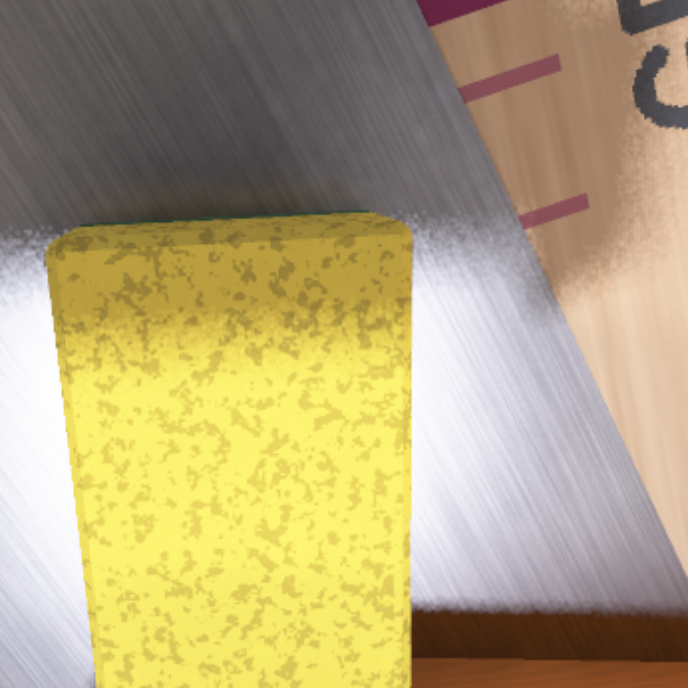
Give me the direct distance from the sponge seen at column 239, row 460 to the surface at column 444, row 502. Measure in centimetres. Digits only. 5.9
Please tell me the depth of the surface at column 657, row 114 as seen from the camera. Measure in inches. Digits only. 7.1
